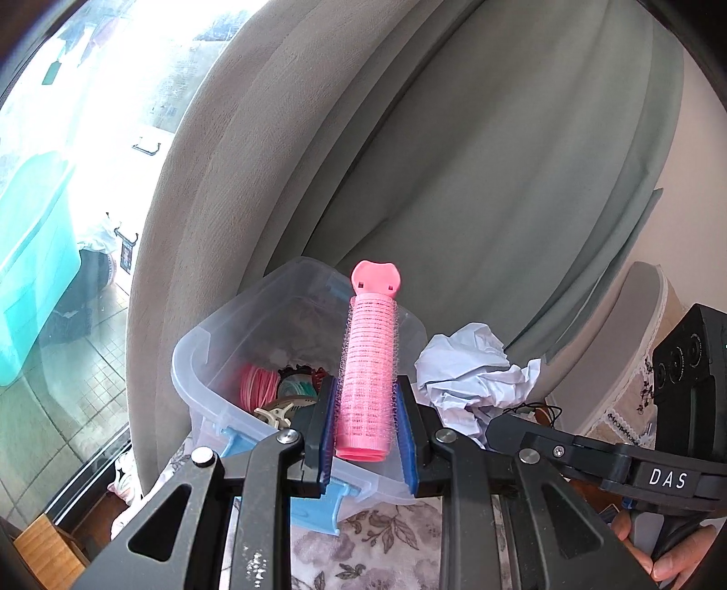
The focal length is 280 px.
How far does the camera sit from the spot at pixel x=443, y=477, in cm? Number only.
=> 6.3
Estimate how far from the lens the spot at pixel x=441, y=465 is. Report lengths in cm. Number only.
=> 6.8
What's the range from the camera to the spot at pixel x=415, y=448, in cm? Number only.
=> 7.5
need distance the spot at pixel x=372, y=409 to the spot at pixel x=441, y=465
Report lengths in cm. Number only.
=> 3.9
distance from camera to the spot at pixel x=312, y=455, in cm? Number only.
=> 7.2
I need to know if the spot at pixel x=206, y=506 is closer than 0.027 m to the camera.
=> nope
